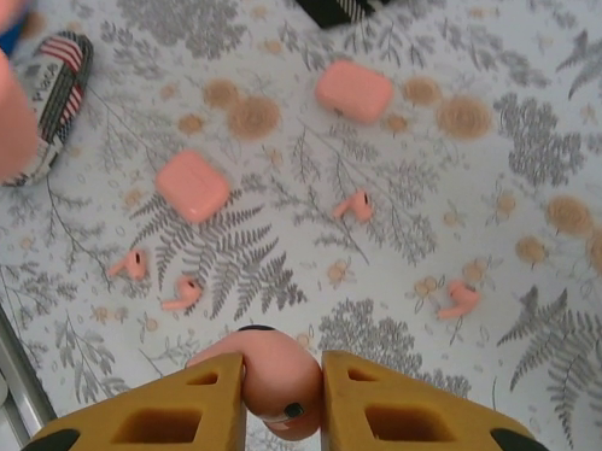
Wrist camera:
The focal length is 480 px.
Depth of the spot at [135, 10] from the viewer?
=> approximately 46.9 centimeters
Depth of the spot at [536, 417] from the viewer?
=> approximately 30.4 centimeters
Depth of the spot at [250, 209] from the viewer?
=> approximately 37.5 centimeters
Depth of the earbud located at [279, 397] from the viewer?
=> approximately 8.3 centimeters
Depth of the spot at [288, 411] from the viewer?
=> approximately 8.4 centimeters
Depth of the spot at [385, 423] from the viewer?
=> approximately 7.5 centimeters
